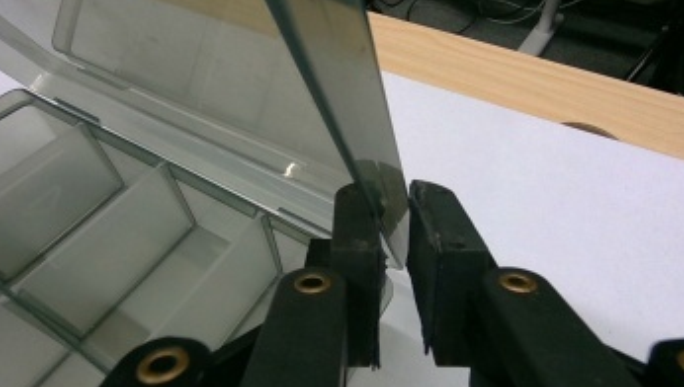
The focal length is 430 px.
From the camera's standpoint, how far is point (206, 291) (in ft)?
0.444

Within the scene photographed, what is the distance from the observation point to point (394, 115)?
0.241 meters

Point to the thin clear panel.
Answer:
[333,83]

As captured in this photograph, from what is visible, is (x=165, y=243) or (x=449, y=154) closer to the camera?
(x=165, y=243)

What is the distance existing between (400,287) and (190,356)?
12.4 centimetres

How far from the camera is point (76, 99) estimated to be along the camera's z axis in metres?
0.196

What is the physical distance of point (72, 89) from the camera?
196 mm

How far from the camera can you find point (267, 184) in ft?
0.498

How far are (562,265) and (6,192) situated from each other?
0.225 metres

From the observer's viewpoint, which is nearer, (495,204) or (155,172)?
(155,172)

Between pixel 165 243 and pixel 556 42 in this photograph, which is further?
pixel 556 42

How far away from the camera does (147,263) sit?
0.180 meters

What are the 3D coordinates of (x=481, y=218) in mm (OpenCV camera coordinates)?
(63, 11, 193)

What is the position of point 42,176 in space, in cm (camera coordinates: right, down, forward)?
(-12.4, -0.7, 18.0)

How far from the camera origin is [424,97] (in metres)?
0.251

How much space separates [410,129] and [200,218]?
0.118m

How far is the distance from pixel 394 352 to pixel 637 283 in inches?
4.04

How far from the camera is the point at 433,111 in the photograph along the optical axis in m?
0.242
